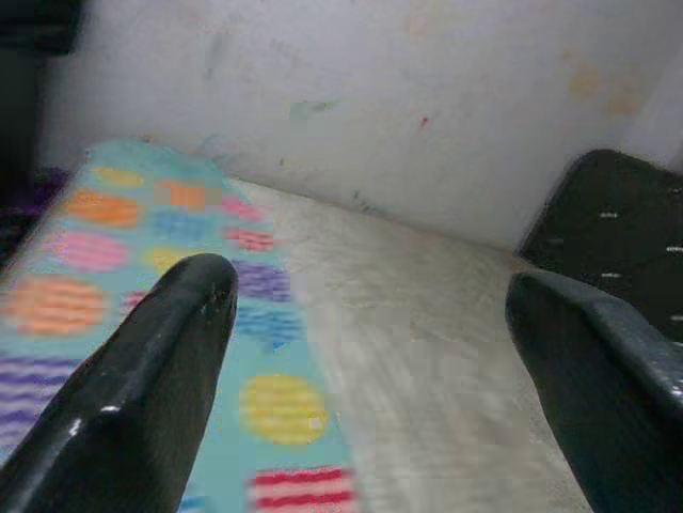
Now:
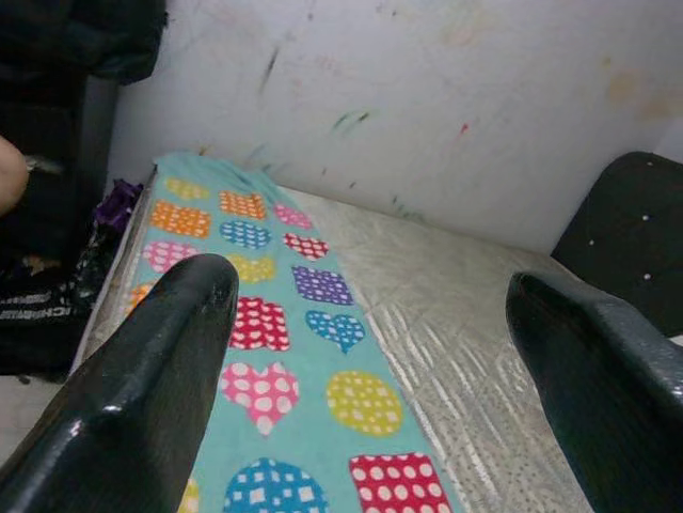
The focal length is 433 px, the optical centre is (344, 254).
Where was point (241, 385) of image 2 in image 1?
hidden
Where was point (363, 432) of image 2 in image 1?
[274, 442]
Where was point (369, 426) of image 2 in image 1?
[283, 436]
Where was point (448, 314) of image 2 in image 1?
[397, 313]
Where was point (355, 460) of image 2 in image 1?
[260, 474]
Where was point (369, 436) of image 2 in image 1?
[281, 446]
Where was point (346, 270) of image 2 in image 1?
[288, 265]
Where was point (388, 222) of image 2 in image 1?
[347, 217]
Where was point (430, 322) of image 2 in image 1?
[375, 320]
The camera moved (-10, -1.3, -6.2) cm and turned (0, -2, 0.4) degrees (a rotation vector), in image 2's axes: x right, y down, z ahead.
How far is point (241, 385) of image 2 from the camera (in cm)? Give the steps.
Match in image 1: hidden, so can't triangulate
Depth ≈ 63.7 cm
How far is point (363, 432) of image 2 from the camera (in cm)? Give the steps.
Match in image 1: (274, 442)
Lens distortion: small
Without the rotation = (274, 442) rotated by (0, 2, -0.4) degrees = (291, 441)
Parallax in x = 291 − 363 = -72 px
Pixels from centre = 291 − 344 = -53 px
Depth = (focal length × move right − pixels from centre × move ahead) / parallax = (433 × (-10) − (-53) × (-6.2)) / (-72) = (-4330 − 328.6) / (-72) = -4658.6 / (-72) = 64.7 cm
